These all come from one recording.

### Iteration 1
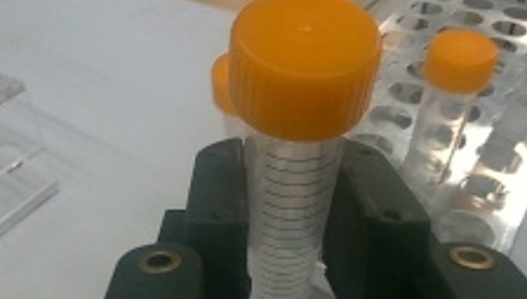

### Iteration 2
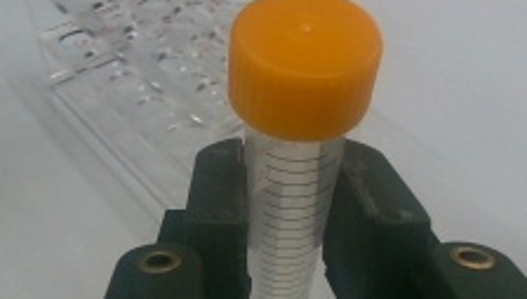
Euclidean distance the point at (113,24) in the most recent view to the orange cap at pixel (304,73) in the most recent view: 166 mm
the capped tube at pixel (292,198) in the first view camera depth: 79 mm
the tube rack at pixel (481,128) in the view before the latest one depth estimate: 219 mm
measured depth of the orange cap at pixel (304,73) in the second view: 58 mm
